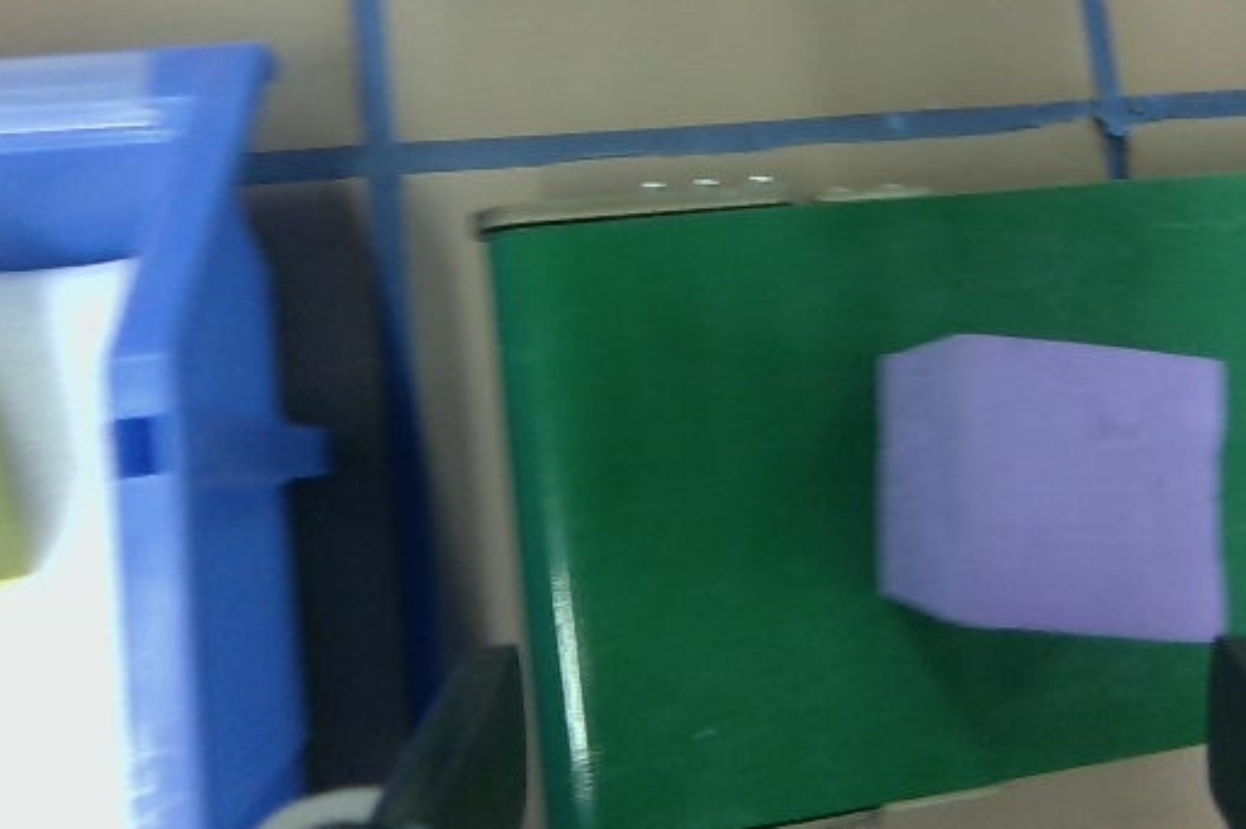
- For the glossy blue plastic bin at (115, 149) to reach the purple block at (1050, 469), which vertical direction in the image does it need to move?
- Down.
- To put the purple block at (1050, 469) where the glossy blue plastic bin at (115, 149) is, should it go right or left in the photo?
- Left.
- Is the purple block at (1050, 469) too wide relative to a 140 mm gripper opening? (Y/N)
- N.
